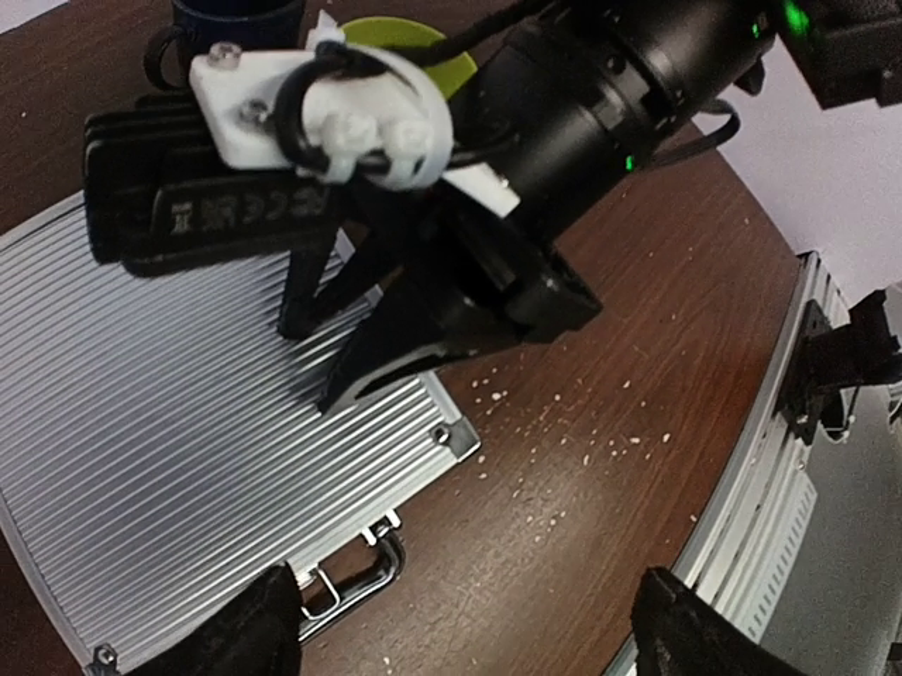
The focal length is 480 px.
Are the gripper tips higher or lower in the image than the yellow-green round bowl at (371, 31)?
In the image, the gripper tips appear lower than the yellow-green round bowl at (371, 31).

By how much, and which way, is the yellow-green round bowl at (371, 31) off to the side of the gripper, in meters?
0.071 m left, approximately.

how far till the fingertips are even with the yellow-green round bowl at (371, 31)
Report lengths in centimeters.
Around 29.4 cm forward.

